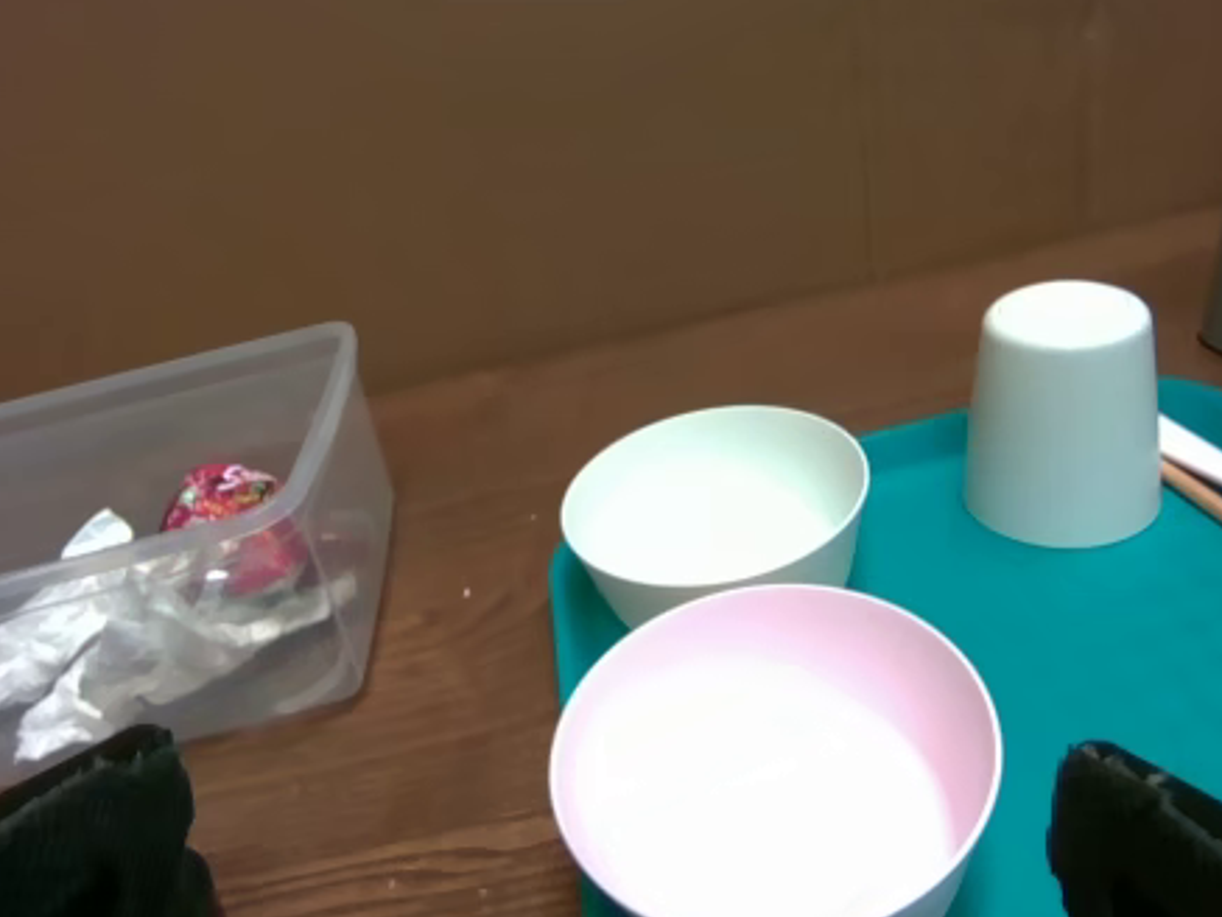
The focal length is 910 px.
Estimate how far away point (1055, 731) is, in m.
0.282
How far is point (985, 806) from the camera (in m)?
0.211
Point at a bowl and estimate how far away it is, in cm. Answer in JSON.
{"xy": [778, 733], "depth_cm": 28.5}
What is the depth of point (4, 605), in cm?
31.1
